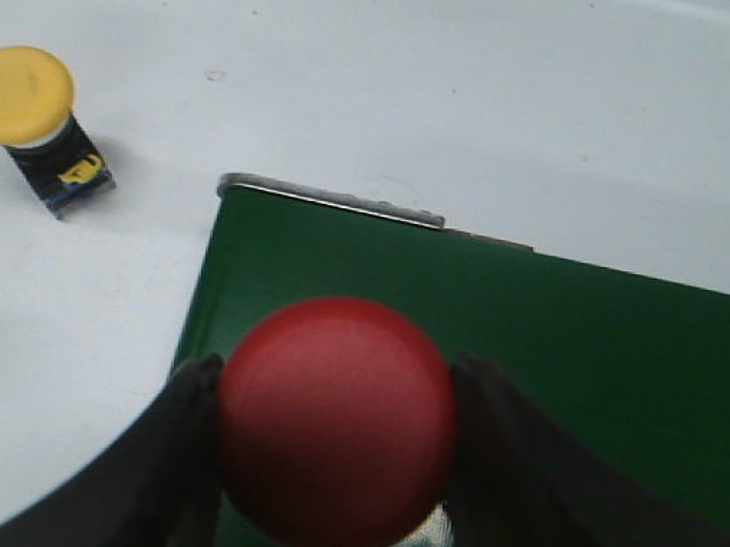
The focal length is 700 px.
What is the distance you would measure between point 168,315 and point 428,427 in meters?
0.208

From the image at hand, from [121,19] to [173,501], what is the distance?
0.305 m

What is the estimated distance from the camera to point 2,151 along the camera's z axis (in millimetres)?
309

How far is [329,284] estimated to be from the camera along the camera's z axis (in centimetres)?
23.9

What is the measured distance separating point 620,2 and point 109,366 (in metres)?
0.311

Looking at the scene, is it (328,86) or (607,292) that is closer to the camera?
(607,292)

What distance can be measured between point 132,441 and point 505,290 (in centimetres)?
17.4

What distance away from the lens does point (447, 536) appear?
22.0 centimetres

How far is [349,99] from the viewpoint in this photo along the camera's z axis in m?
0.337

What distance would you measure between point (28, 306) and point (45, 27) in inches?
5.42

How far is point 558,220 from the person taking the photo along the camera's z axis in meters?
0.331

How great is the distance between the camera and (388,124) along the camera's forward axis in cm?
33.6

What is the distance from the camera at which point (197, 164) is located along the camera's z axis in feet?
1.044

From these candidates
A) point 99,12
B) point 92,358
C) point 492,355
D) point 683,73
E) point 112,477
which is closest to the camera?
point 112,477

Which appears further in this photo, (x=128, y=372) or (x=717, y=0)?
(x=717, y=0)

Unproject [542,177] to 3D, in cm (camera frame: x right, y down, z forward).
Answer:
(8.4, -4.6, 33.7)

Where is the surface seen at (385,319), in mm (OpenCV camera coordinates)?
(3, 8, 118)

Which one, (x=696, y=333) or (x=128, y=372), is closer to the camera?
(x=696, y=333)

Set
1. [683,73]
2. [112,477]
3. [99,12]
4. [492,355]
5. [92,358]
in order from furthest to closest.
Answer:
1. [683,73]
2. [99,12]
3. [92,358]
4. [492,355]
5. [112,477]

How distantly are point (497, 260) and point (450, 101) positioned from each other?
0.124 m

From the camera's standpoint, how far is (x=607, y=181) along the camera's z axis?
1.116ft

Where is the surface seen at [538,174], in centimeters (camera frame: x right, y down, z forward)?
(8.2, -4.7, 33.7)

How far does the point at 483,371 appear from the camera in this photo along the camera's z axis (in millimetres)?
114
